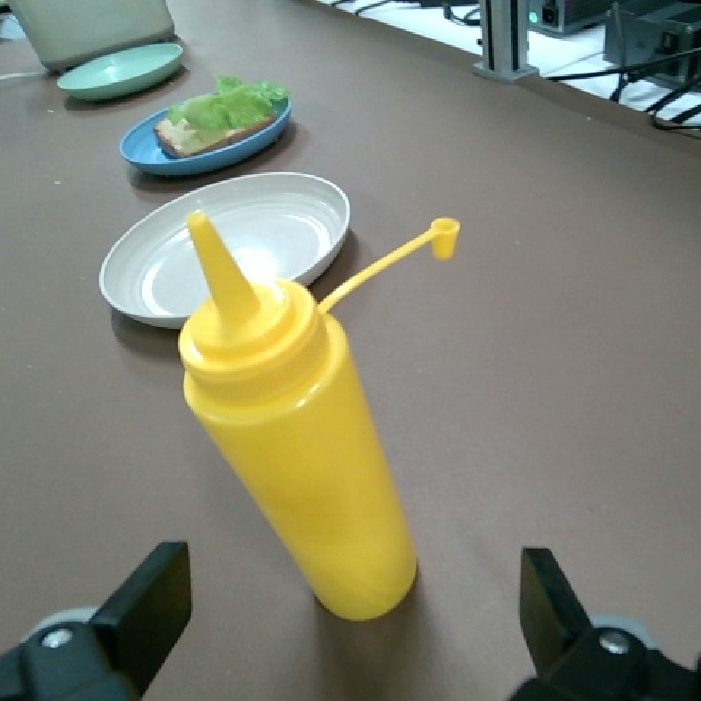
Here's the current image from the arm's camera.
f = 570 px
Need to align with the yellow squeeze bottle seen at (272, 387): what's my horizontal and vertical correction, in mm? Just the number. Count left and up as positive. +20, +54
